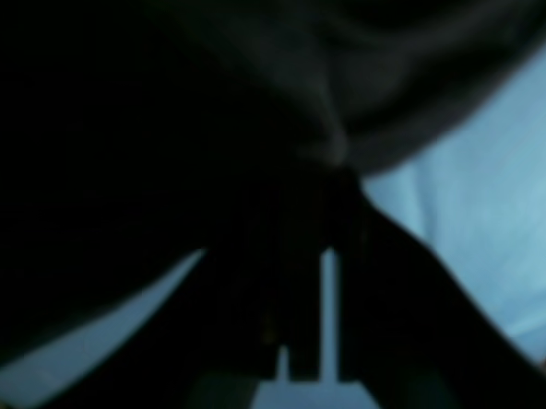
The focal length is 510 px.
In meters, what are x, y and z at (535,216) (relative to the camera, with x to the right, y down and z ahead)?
(0.214, 0.009, 0.392)

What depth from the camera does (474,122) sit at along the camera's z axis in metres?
0.239

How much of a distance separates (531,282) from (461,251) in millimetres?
230

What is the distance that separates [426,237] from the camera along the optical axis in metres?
0.280

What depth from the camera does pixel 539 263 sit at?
1.556 ft

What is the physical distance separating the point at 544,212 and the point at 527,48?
0.777ft

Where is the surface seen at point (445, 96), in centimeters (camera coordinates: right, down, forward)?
(6.7, -4.2, 19.2)

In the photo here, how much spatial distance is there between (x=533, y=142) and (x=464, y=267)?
0.318ft

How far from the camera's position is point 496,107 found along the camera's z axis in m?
0.247

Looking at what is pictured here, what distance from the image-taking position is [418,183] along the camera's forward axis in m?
0.237

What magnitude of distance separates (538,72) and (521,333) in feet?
1.443

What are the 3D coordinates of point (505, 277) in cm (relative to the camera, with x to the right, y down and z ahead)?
(20.7, 6.5, 42.8)

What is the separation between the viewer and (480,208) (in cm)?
30.9

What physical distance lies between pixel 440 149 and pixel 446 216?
0.207 feet

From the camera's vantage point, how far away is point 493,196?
0.311 m

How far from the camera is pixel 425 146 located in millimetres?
219

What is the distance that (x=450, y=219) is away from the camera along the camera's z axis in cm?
28.8
